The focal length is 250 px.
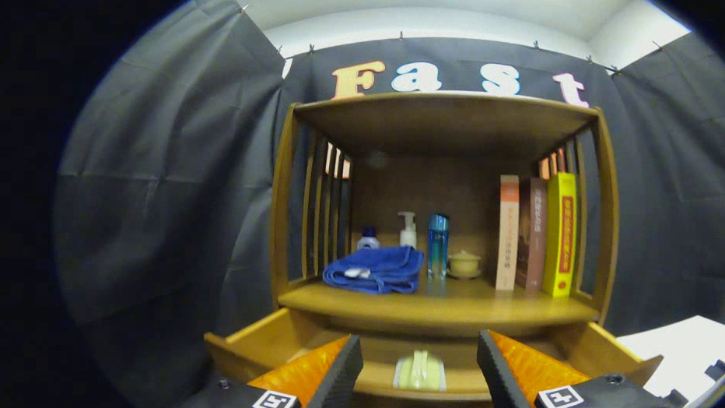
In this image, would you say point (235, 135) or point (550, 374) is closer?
point (550, 374)

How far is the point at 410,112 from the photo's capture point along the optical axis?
0.45m

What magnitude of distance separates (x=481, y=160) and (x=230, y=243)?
3.421ft

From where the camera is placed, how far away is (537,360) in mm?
74

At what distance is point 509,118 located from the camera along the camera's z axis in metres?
0.40

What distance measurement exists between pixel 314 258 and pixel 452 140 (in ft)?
1.48

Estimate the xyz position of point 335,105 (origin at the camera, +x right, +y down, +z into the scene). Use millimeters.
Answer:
(-58, -211, 445)

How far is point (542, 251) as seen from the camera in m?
0.43

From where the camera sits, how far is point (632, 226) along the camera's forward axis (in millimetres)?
668

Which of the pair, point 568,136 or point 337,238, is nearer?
point 568,136

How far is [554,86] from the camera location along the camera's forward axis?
99.4 centimetres

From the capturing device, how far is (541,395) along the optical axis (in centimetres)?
4.3

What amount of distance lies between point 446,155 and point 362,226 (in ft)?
1.11

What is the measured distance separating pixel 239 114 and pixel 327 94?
0.51m

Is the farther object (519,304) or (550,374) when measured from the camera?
(519,304)

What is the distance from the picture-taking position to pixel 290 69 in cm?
160.1

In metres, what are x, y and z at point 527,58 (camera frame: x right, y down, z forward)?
(0.943, -1.145, 1.119)

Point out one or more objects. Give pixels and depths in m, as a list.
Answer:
- small lidded cup (464, 263): 0.565 m
- blue bottle (438, 245): 0.619 m
- small dark-capped jar (369, 239): 0.703 m
- blue folded cloth (375, 269): 0.485 m
- white pump bottle (408, 230): 0.675 m
- countertop (447, 306): 0.369 m
